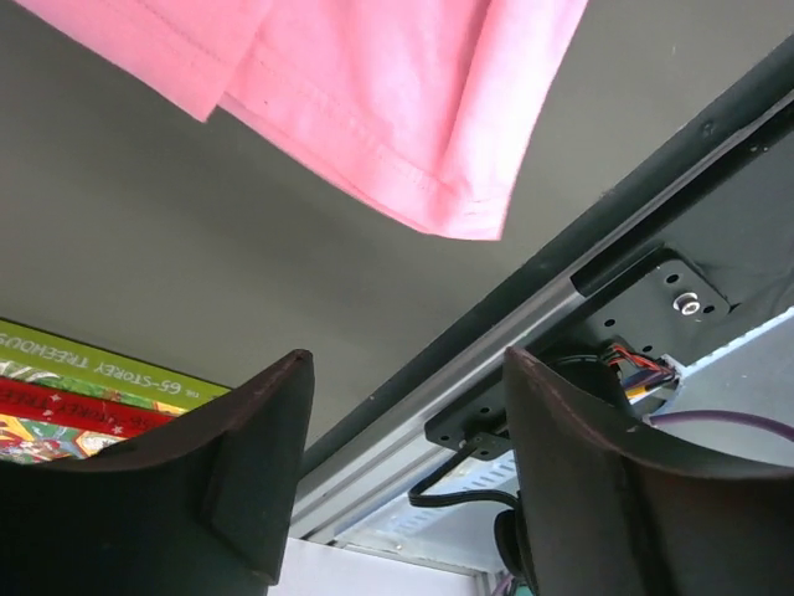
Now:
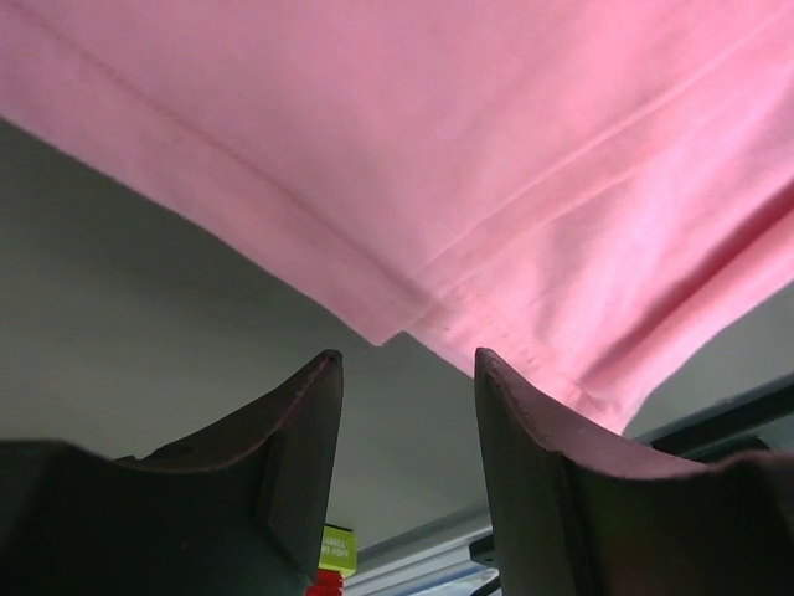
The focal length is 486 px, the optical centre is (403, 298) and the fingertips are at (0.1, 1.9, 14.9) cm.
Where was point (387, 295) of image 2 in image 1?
[187, 57]
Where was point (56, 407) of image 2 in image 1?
out of view
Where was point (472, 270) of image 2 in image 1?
[256, 16]
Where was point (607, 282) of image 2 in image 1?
[399, 27]
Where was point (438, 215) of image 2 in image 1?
out of view
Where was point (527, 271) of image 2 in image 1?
[320, 20]
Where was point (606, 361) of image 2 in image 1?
[446, 137]
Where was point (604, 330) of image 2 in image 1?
[429, 97]
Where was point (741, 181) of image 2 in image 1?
out of view
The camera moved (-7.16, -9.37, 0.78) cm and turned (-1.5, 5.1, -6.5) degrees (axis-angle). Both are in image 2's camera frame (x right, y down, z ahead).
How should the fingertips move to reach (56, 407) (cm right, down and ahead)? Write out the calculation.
In image 1: out of view, so can't triangulate
Estimated depth ≈ 19.2 cm
Right of the camera ≈ -13.9 cm
Down from the camera ≈ 4.4 cm
Offset = (right, down, depth) − fingertips = (-13.9, 4.4, 19.2) − (0.1, 1.9, 14.9) = (-14.0, 2.5, 4.3) cm
Between the fingers? no
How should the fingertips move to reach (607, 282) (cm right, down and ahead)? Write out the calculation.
In image 1: (399, 27)
Lens distortion: small
With the camera's turn undone = (399, 27) rotated by (1.5, -5.1, 6.5) degrees = (387, 8)
Disparity in y = 8 − 282 = -274 px
Pixels from centre = 8 − 298 = -290 px
Depth = (focal length × move down − pixels from centre × move ahead) / disparity = (486 × (-9.37) − (-290) × 0.78) / (-274) = (-4553.82 − (-226.2)) / (-274) = -4327.62 / (-274) = 15.8 cm
Right of the camera = (x − centre x) × depth / focal length = (607 − 403) × 15.8 / 486 = 6.6 cm
Down from the camera = (y − centre y) × depth / focal length = (282 − 298) × 15.8 / 486 = -0.5 cm
Offset = (right, down, depth) − fingertips = (6.6, -0.5, 15.8) − (0.1, 1.9, 14.9) = (6.5, -2.4, 0.9) cm
Between the fingers? no
